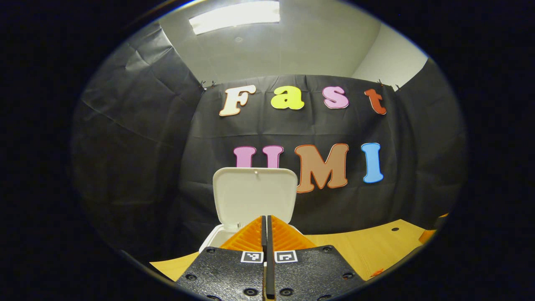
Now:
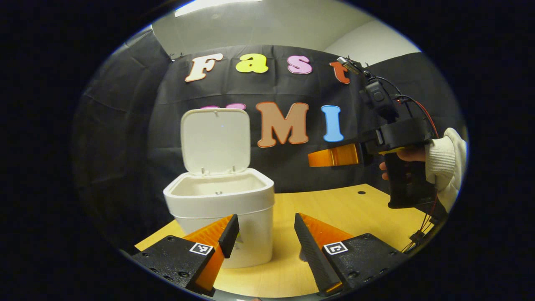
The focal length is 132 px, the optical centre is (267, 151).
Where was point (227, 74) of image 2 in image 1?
[262, 110]
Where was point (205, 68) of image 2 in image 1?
[238, 102]
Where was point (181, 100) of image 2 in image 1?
[216, 136]
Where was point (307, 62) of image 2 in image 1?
[343, 93]
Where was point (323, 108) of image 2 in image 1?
[363, 146]
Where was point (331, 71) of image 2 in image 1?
[367, 101]
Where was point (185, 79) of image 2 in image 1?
[219, 113]
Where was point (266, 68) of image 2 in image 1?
[302, 104]
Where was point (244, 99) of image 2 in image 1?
[282, 141]
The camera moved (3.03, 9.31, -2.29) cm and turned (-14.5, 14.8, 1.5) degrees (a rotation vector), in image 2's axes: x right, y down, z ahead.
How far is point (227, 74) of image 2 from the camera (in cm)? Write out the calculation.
In image 1: (262, 110)
Lens distortion: too large to triangulate
Depth by eye ≈ 70.0 cm
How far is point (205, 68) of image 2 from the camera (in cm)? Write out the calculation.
In image 1: (238, 102)
Lens distortion: too large to triangulate
Depth by eye ≈ 67.4 cm
